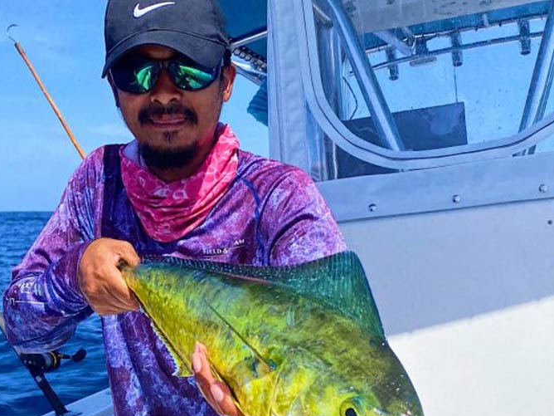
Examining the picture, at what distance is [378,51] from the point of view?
294cm

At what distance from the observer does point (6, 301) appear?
1800mm

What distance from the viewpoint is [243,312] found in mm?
1418

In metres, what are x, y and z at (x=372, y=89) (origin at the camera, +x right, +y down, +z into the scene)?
(0.41, -0.51, 2.90)

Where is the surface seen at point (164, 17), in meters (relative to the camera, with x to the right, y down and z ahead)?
(-0.28, -0.47, 1.63)

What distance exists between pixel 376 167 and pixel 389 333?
2.23 ft

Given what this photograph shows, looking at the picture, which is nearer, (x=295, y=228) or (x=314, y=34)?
(x=295, y=228)

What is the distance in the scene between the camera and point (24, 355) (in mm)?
3061

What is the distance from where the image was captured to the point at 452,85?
2787 mm

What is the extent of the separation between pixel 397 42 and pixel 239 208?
4.87 ft

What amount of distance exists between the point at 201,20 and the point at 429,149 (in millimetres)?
1340

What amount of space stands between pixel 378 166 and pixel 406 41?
573mm

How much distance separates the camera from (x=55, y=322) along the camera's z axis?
1.76 meters

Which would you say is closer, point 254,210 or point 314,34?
point 254,210

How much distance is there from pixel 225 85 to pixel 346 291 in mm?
750

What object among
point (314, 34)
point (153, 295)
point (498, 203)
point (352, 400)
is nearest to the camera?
point (352, 400)

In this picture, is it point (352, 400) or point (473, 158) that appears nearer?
point (352, 400)

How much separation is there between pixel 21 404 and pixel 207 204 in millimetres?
7371

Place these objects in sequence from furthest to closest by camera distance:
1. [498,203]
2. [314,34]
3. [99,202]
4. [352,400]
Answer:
[314,34]
[498,203]
[99,202]
[352,400]

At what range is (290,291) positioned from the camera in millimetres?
1426

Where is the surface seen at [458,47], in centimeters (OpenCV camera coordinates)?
(74, -66, 281)

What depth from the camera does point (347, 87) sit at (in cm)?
298

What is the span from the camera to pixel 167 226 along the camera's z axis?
5.89ft
